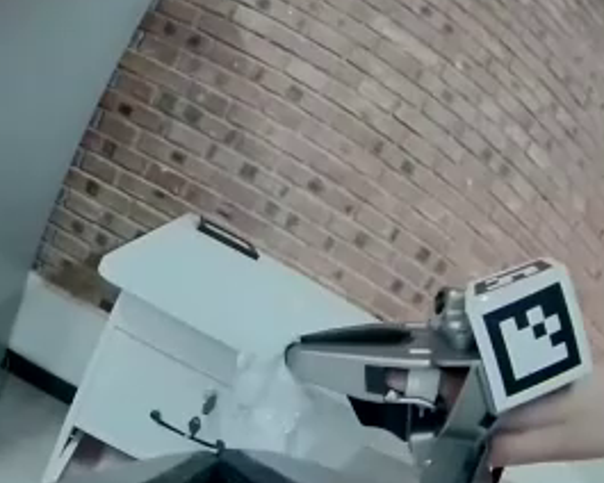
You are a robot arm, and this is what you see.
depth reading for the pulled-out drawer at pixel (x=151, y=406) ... 39.8 cm.
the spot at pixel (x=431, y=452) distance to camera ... 21.1 cm.
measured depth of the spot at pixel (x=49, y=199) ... 71.4 cm.
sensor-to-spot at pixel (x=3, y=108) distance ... 40.6 cm.
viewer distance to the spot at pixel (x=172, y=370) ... 39.4 cm.
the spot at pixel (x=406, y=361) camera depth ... 20.9 cm.
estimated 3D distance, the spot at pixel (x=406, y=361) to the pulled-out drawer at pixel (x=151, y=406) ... 35.8 cm.
